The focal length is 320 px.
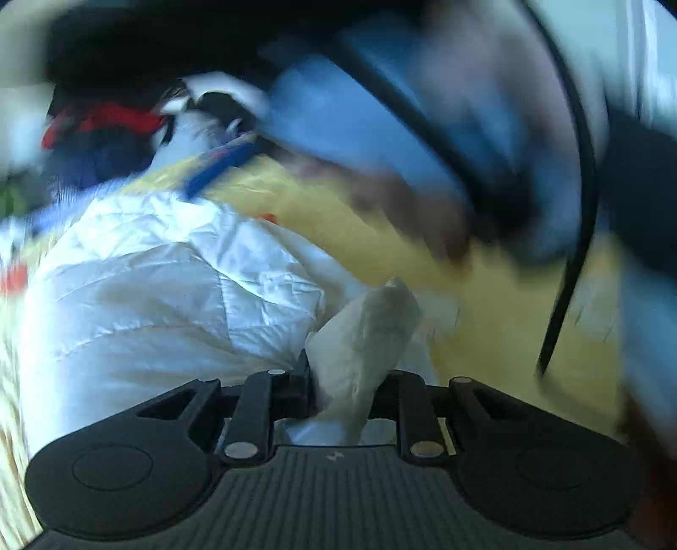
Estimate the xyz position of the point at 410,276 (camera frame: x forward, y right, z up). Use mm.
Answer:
(334, 81, 4)

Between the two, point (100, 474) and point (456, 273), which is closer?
point (100, 474)

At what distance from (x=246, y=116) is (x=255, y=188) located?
150.7 centimetres

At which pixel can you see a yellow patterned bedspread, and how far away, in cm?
(486,322), 27.5 cm

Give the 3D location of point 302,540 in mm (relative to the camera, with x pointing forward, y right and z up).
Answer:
(36, -5, -40)

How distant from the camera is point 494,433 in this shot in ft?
0.20

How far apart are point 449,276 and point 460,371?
121 mm

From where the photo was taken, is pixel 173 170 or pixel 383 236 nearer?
pixel 383 236

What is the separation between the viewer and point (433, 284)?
322 millimetres

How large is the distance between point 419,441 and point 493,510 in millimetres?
26

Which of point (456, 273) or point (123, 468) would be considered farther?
point (456, 273)

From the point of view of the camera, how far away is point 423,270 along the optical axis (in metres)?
0.34

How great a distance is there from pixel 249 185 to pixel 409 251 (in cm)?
34.4

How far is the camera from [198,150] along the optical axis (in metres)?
1.45

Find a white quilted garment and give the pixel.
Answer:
(160, 279)

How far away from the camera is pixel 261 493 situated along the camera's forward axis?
0.05m

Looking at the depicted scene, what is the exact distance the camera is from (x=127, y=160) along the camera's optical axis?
1204 mm

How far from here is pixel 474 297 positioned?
301 mm

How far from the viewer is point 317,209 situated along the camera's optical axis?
461mm
